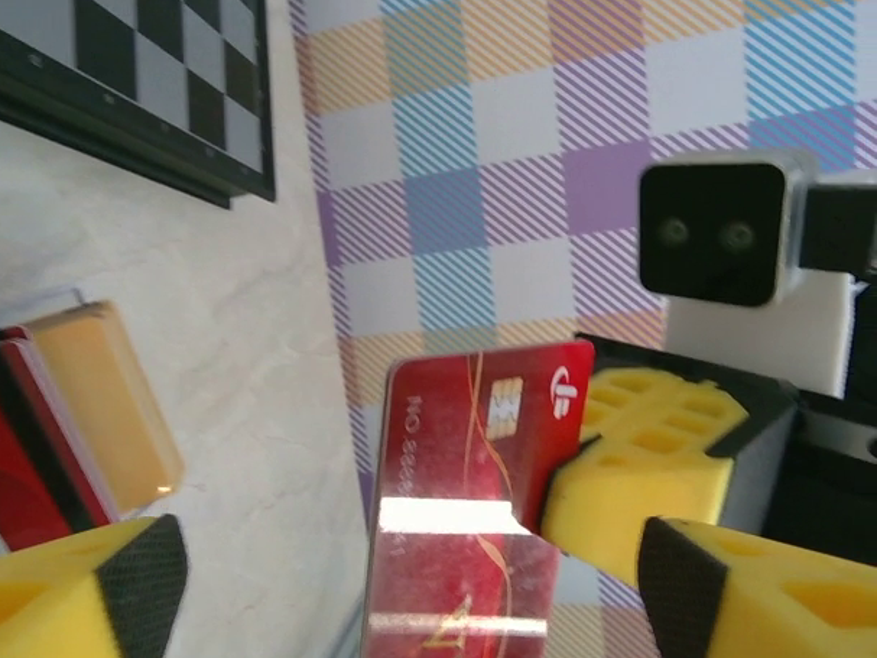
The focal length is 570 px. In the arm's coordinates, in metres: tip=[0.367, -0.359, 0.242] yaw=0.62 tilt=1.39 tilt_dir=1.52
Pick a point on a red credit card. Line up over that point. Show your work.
Red credit card: pixel (480, 425)
Going straight down, the gripper lands at: (370, 548)
Offset right in the image ≈ 0.004 m
Offset up in the image ≈ 0.022 m
Image right, in the arm's axes = (cos(yaw), sin(yaw)) = (cos(0.62), sin(0.62)) = (0.814, 0.581)
Image up, in the arm's axes = (-sin(yaw), cos(yaw)) = (-0.581, 0.814)
Move = offset right · image right + offset up · image up = 0.004 · (0.814, 0.581) + 0.022 · (-0.581, 0.814) = (-0.010, 0.020) m
New position = tip + move = (0.367, -0.359) + (-0.010, 0.020) = (0.357, -0.339) m
Distance to move = √((-0.010)² + 0.020²) = 0.022 m
Lined up already (within 0.02 m)? 0.022 ≥ 0.02, so no
